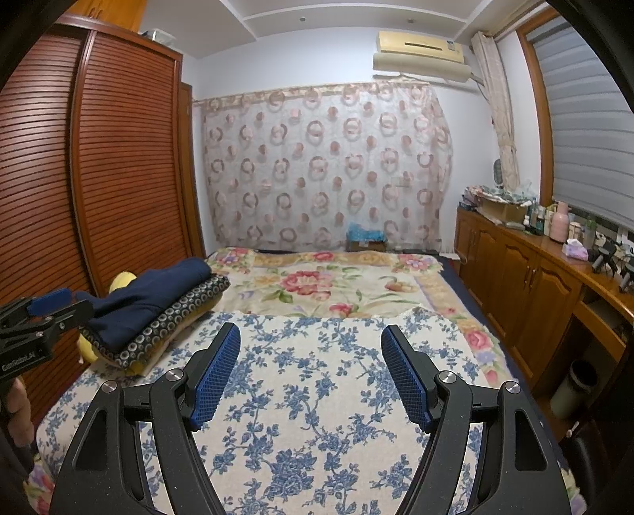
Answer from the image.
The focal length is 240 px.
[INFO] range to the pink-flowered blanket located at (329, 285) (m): 1.178
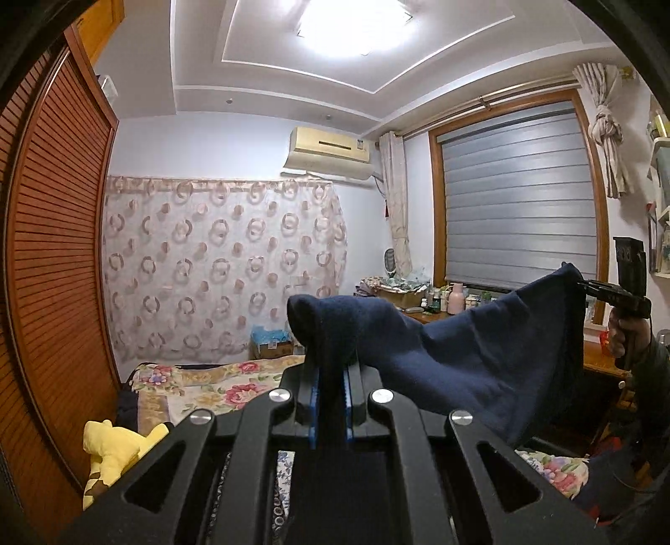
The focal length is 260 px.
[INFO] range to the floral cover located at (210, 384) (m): 1.234
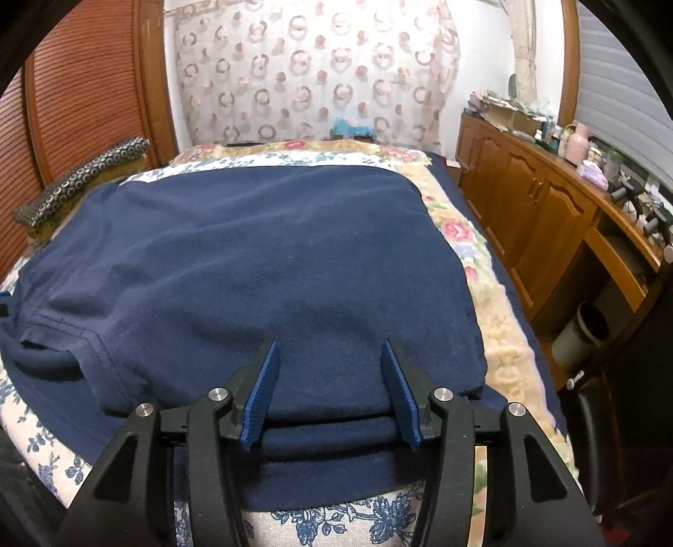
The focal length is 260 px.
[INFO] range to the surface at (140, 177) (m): 0.368
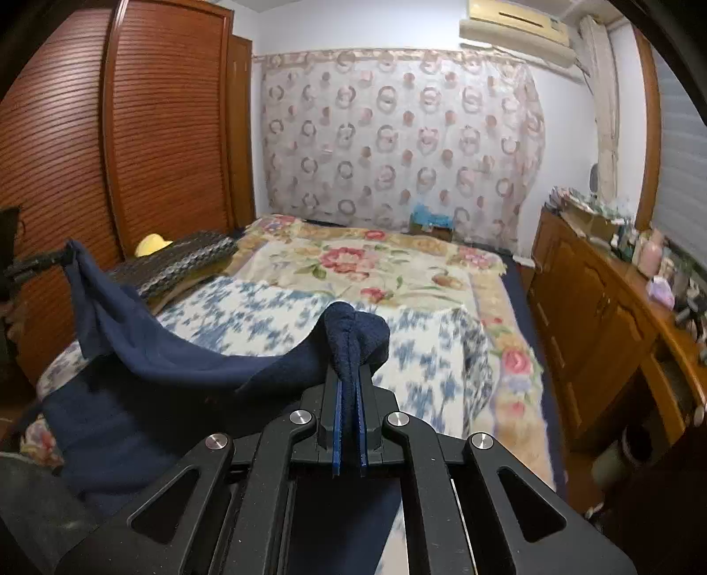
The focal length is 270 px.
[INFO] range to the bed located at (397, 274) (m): 1.147
